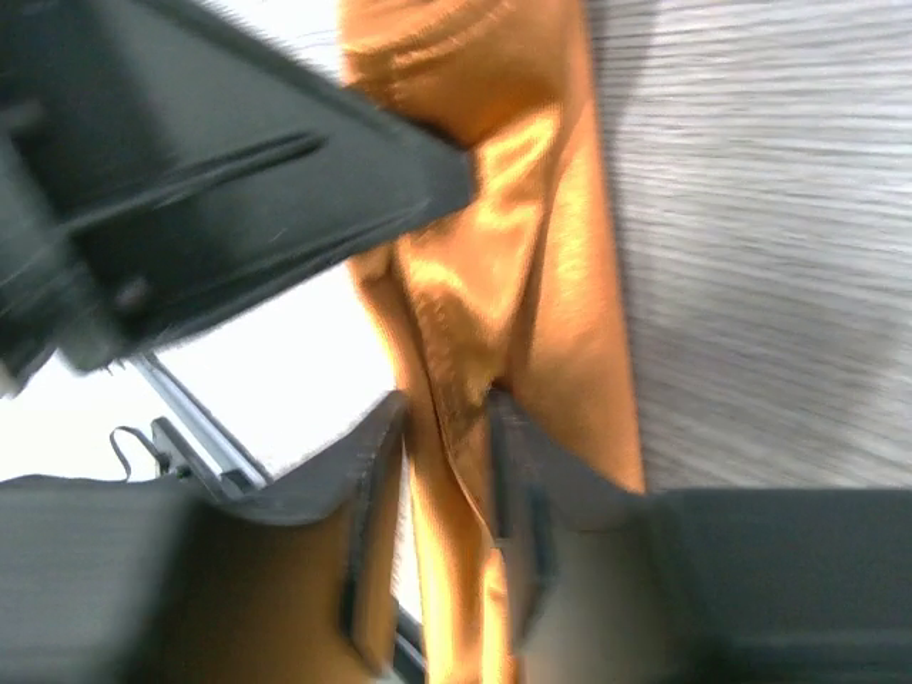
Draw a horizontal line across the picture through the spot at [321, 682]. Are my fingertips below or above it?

In the picture, the fingertips are above the spot at [321, 682].

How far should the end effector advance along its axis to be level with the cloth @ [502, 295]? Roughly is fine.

2 cm along the approach axis.

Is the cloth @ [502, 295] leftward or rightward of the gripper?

Pretty sure it's right.

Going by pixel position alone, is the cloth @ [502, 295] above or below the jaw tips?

The cloth @ [502, 295] appears above the jaw tips in the picture.

